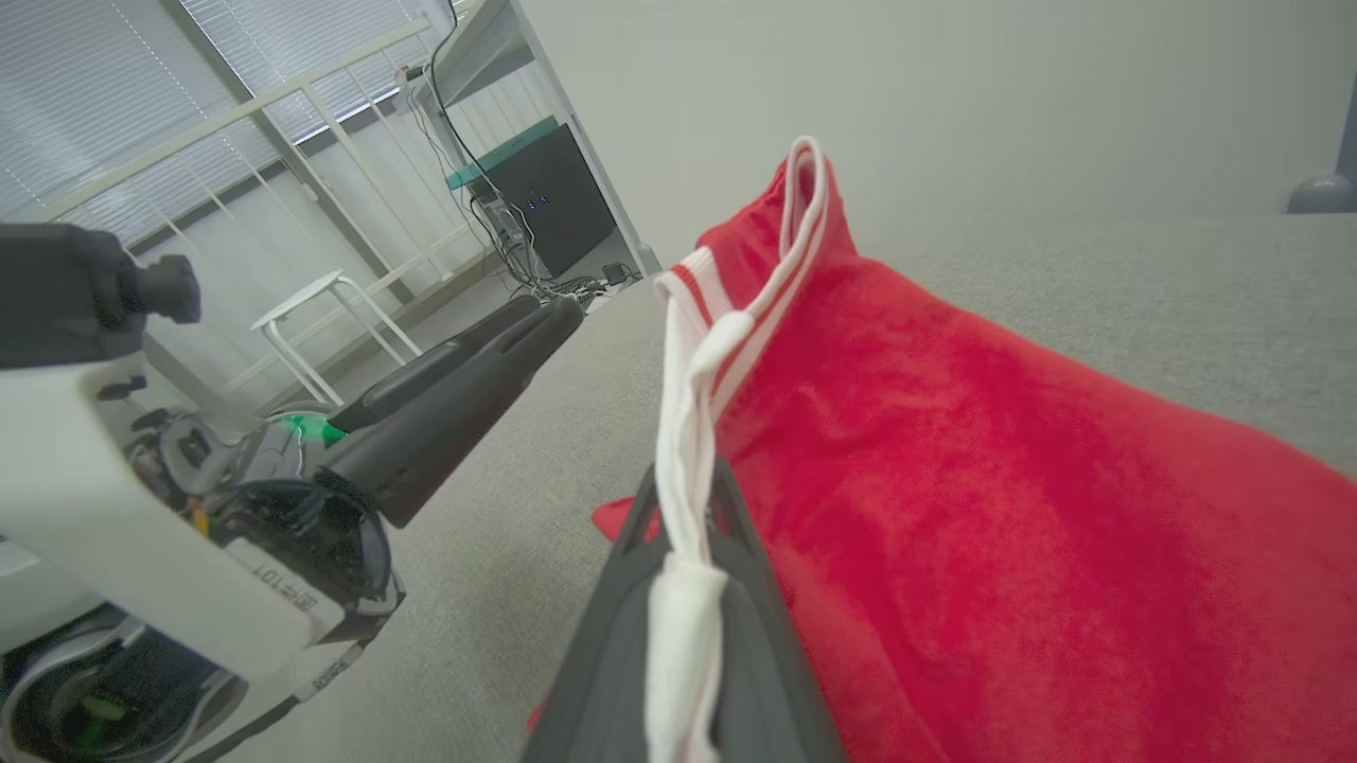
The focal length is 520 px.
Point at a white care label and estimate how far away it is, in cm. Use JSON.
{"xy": [270, 570], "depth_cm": 11.0}
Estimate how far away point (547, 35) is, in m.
0.859
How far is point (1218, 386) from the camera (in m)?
0.174
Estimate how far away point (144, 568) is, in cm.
9.6
